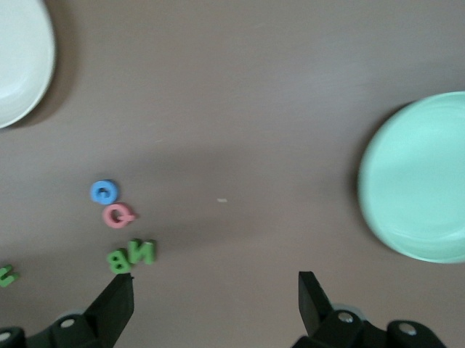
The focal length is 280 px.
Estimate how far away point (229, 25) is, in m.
0.323
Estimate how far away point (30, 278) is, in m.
0.386
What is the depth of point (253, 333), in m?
0.385
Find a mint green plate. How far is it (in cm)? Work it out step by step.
Pixel: (412, 168)
Opposite edges: (411, 104), (411, 257)
Apparent span = 257 - 104 = 153 px
Real span ≈ 17.9 cm
Distance from the camera = focal length × real span / apparent span = 280 × 17.9 / 153 = 32.8 cm
